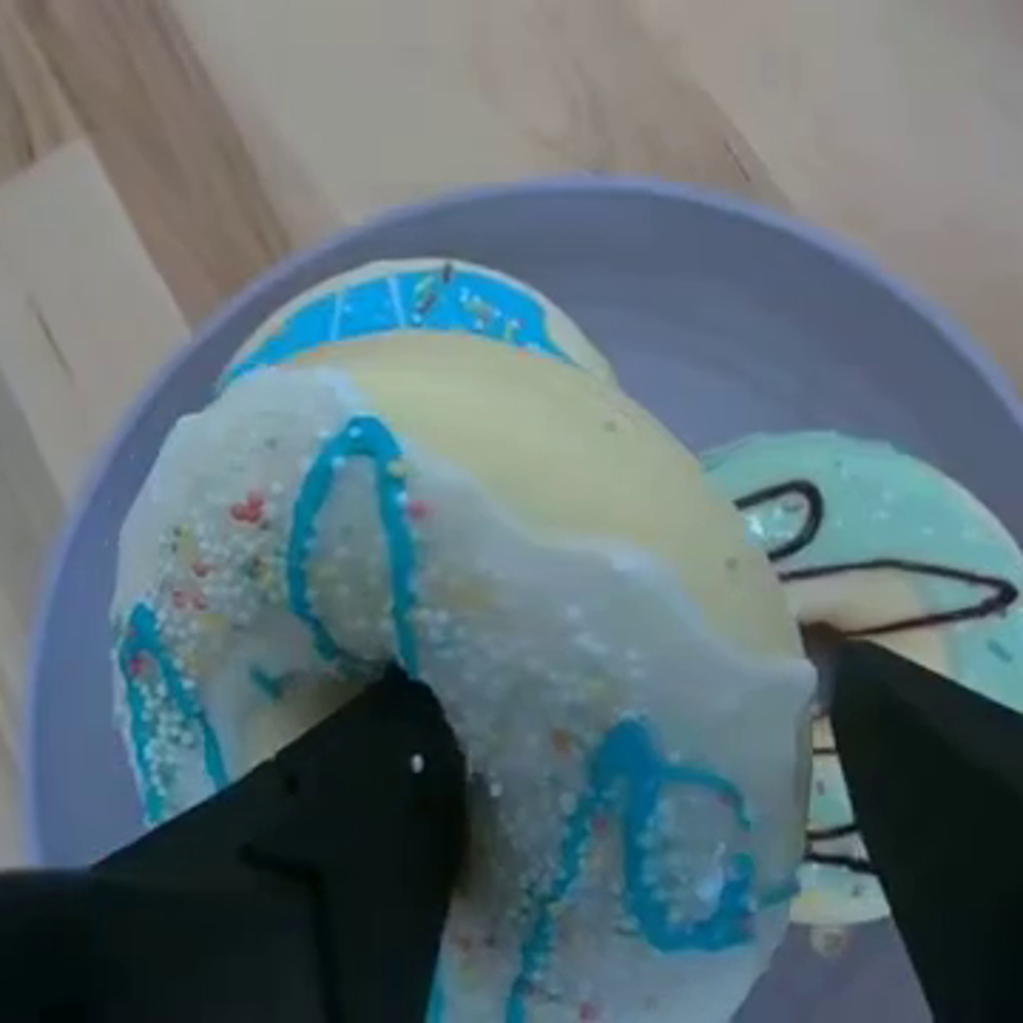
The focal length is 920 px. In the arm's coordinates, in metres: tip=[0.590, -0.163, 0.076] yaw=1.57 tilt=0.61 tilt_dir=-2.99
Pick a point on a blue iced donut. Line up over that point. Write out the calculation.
Blue iced donut: at (399, 302)
Where the gripper would land: (645, 678)
Gap right in the picture ~ -0.035 m
Gap up in the picture ~ 0.057 m
Picture right, in the arm's axes = (cos(yaw), sin(yaw)) = (cos(1.57), sin(1.57)) = (0.001, 1.000)
Picture up, in the arm's axes = (-sin(yaw), cos(yaw)) = (-1.000, 0.001)
Move = gap right * picture right + gap up * picture up = -0.035 * (0.001, 1.000) + 0.057 * (-1.000, 0.001) = (-0.057, -0.035) m
Goal = tip + move = (0.590, -0.163) + (-0.057, -0.035) = (0.533, -0.198) m
Distance to move = sqrt((-0.057)**2 + (-0.035)**2) = 0.067 m
Lined up already (within 0.02 m)? 0.067 >= 0.02, so no
